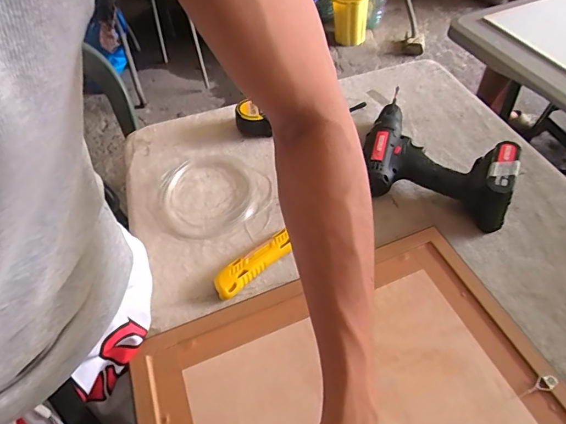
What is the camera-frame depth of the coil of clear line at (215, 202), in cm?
60.4
